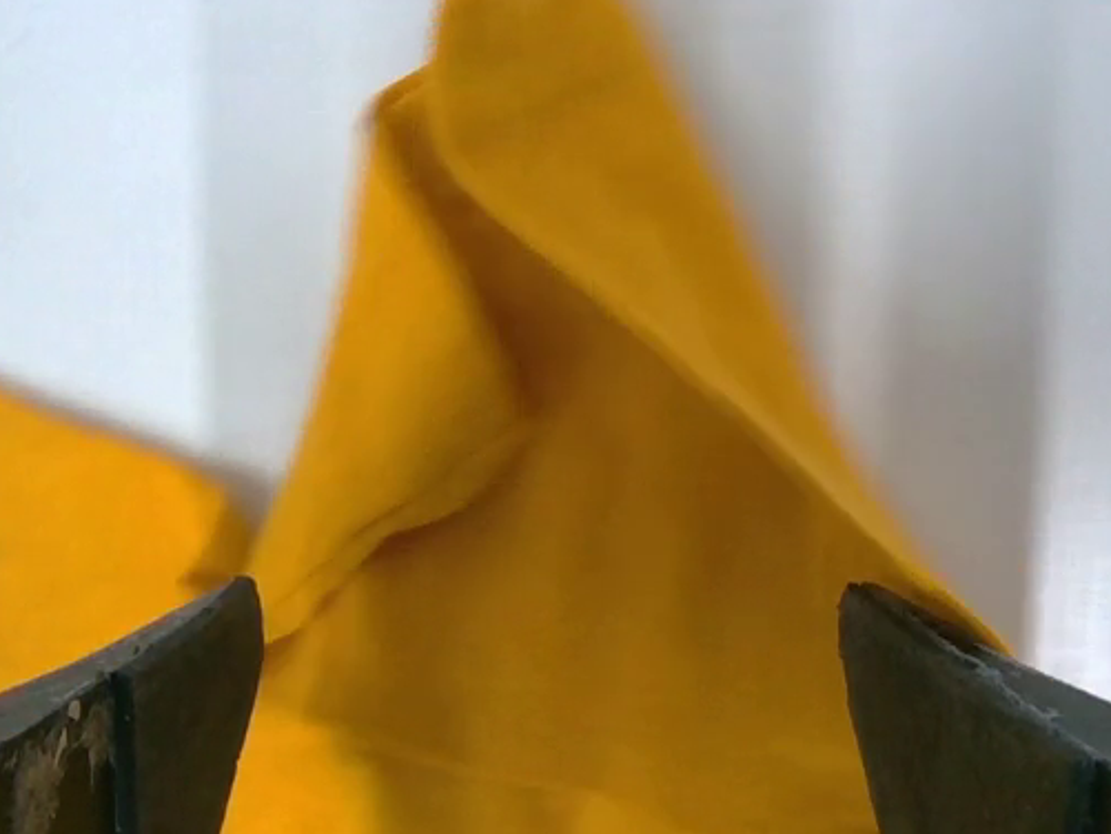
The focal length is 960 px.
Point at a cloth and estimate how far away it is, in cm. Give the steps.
Location: (551, 792)
Endpoints: (297, 457), (907, 545)
Span in pixels = √((907 - 297)² + (545 - 457)²) = 616 px
Physical span ≈ 10.8 cm
Depth = focal length × physical span / span in pixels = 960 × 10.8 / 616 = 16.8 cm
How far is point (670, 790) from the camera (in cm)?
16.5
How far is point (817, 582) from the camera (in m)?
0.157
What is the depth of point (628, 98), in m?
0.157
